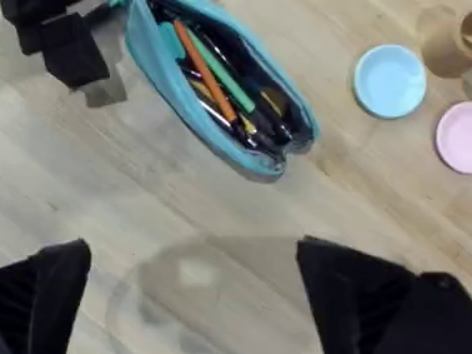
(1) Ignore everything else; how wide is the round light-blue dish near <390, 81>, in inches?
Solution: Looks like 3.3 inches.
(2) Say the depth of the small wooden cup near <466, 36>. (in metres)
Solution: 0.468 metres from the camera.
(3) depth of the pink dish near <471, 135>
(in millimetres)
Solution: Estimated at 505 millimetres.
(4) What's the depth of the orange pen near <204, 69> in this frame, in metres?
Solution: It's 0.457 metres away.
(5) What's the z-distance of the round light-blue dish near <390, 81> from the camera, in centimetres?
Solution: Its depth is about 49.9 centimetres.
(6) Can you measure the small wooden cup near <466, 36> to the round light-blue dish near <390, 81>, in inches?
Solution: Around 3.2 inches, point to point.
